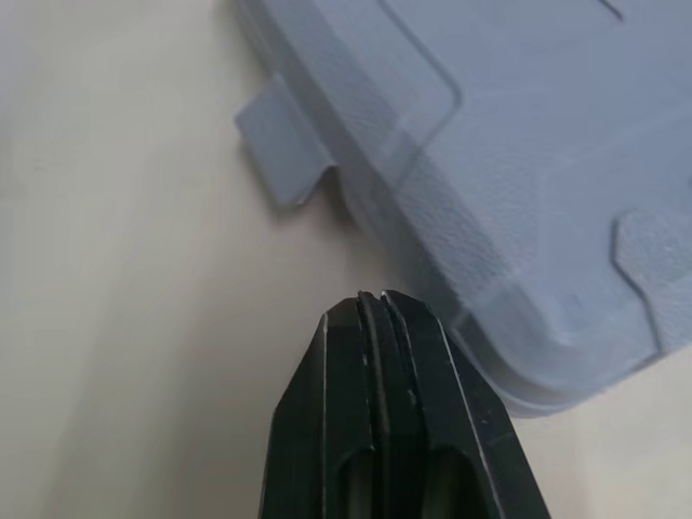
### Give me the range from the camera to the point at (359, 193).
10.0 cm

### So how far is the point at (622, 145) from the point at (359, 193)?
5.4 cm

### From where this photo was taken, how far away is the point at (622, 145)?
8.1 cm

